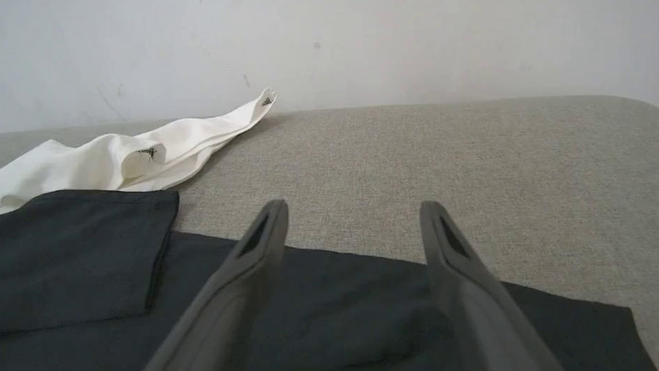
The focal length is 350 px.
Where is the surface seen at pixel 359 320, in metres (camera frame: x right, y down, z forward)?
(0.016, 0.073, 0.192)

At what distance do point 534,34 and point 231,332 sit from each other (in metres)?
0.53

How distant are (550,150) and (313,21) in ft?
1.13

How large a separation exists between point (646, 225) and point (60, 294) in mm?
397

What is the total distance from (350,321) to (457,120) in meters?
0.26

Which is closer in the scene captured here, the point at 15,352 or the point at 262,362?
the point at 262,362

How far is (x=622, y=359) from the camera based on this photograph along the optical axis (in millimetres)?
162

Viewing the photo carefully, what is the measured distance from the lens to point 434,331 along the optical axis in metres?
0.18

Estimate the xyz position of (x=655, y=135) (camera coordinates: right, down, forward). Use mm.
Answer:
(325, -49, 317)

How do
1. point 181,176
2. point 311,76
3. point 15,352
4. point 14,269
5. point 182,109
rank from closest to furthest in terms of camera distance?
point 15,352 < point 14,269 < point 181,176 < point 311,76 < point 182,109

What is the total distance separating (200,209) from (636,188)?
1.153 ft

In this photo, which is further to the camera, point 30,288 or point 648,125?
point 648,125

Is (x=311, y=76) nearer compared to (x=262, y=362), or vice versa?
(x=262, y=362)

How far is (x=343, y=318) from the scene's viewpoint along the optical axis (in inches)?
7.75

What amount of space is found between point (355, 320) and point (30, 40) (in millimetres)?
685

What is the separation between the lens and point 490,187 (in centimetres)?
27.2

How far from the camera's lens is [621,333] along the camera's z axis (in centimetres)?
17.1

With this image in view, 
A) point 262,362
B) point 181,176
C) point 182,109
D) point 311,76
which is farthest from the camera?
point 182,109

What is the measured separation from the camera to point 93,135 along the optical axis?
449mm

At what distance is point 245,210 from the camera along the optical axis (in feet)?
0.94

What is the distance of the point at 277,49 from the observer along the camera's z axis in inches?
20.12

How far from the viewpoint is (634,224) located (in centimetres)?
23.1

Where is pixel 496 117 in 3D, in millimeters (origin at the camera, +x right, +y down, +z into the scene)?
(182, -74, 367)
